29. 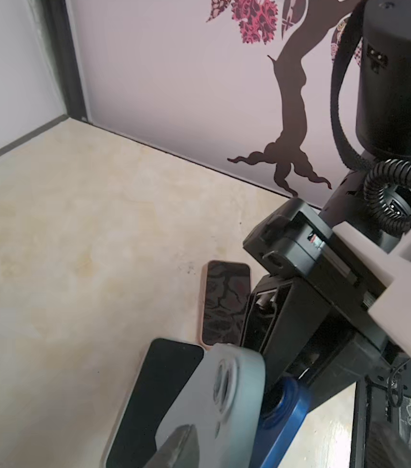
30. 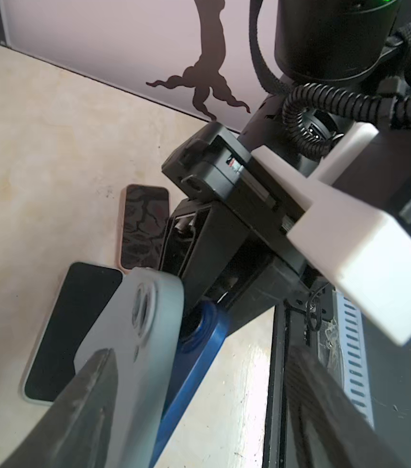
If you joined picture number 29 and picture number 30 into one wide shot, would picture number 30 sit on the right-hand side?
Yes.
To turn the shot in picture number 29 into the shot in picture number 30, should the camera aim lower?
Yes.
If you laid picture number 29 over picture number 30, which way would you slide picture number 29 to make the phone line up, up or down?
Up.
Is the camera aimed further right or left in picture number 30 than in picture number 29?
Right.
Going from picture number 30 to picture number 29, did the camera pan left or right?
Left.
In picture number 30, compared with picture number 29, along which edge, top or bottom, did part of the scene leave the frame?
Top.
